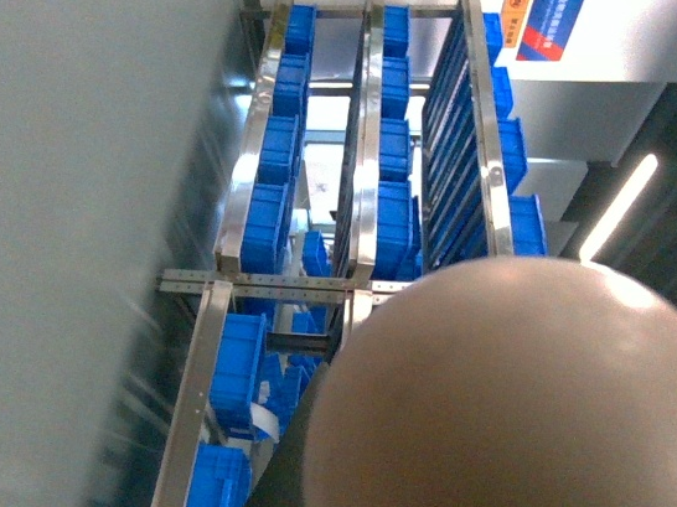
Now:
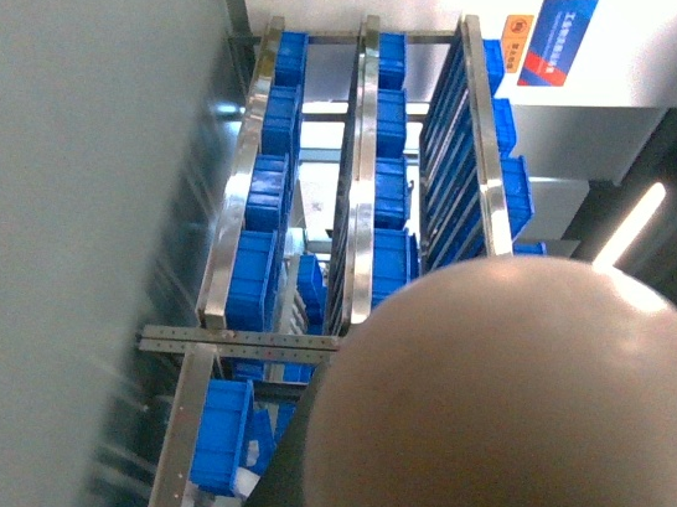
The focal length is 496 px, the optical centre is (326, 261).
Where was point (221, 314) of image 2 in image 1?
[236, 256]
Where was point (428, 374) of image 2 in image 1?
on the gripper
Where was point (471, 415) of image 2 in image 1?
on the gripper
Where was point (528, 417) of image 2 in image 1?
on the gripper
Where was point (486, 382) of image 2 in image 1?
on the gripper
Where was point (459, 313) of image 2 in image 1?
on the gripper
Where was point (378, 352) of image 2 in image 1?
on the gripper
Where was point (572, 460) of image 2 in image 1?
on the gripper
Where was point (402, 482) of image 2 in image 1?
on the gripper
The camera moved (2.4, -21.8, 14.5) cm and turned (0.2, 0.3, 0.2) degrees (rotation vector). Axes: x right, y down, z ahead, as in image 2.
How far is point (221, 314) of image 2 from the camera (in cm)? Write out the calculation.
In image 1: (236, 256)
Lens distortion: small
Corrected for the turn = (236, 256) rotated by (-0.2, -0.3, -0.2) degrees = (233, 258)
Parallax in y = 258 − 314 = -56 px
Pixels from centre = 258 − 261 = -3 px
Depth = (focal length × move down − pixels from centre × move ahead) / parallax = (496 × (-21.8) − (-3) × 14.5) / (-56) = (-10812.8 − (-43.5)) / (-56) = -10769.3 / (-56) = 192.3 cm
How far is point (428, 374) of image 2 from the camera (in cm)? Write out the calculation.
In image 1: it moves with the camera, so can't triangulate
Depth ≈ 7.5 cm
